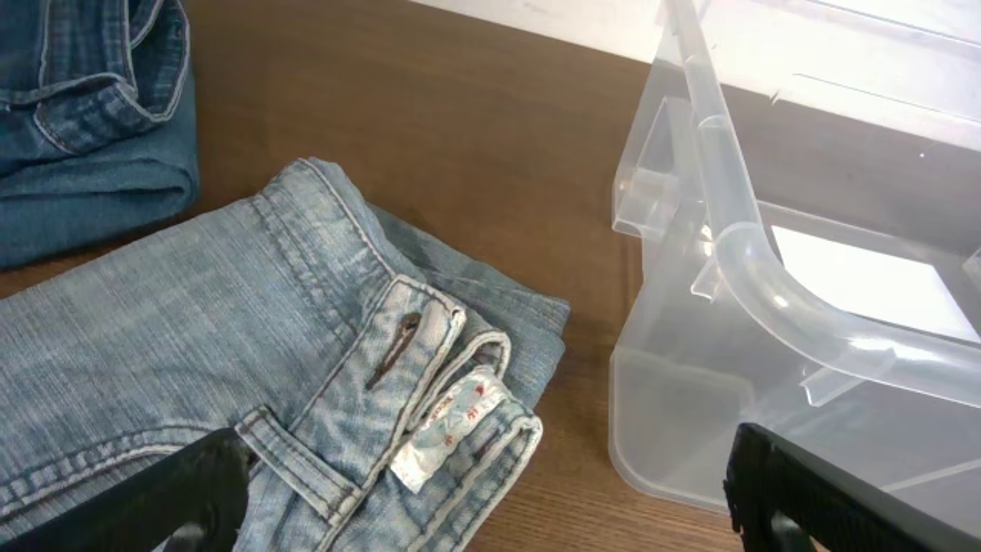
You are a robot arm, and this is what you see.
Please state the horizontal and vertical adjustment that aligns the gripper's axis with the jeans at (97, 85). Tell me briefly.
0.185 m left and 0.051 m up should do it.
How far does the light denim at (219, 328) sit to either side of the jaws? Tell me briefly.
Best guess: 0.104 m left.
Straight-line distance, gripper fingertips to the container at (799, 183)? Tell me briefly.
Something like 0.372 m.
Tool tip moves 0.091 m along its heading. Still short of the jeans at (97, 85) afterwards?
yes
how far forward along the approach axis is the light denim at (219, 328) relative to the finger tips
Tell me briefly.
Around 0.091 m forward.
